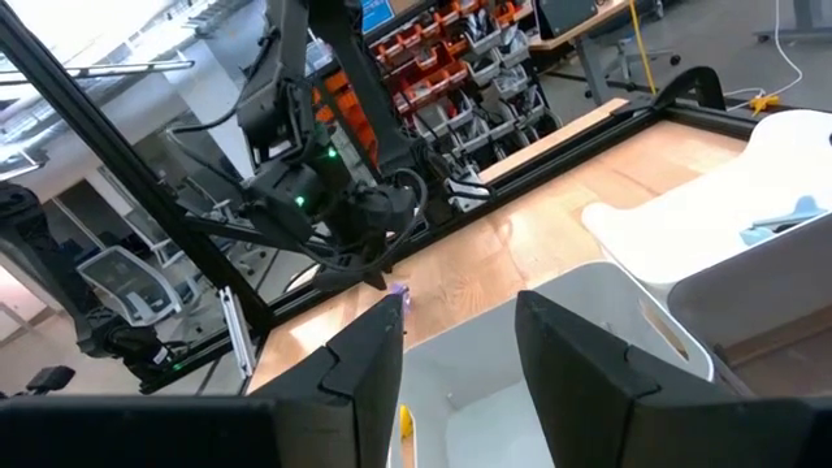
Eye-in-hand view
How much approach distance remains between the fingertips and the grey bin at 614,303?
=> 18.9 centimetres in the pointing direction.
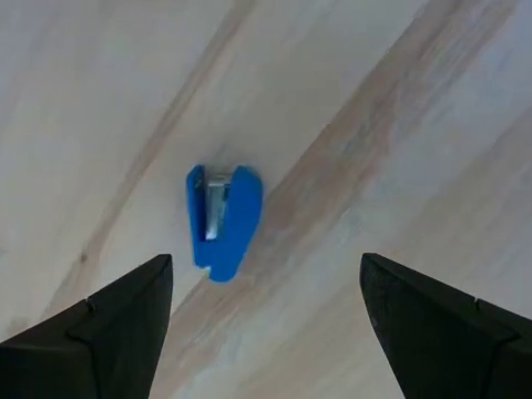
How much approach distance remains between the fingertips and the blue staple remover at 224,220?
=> 2.6 centimetres in the pointing direction.
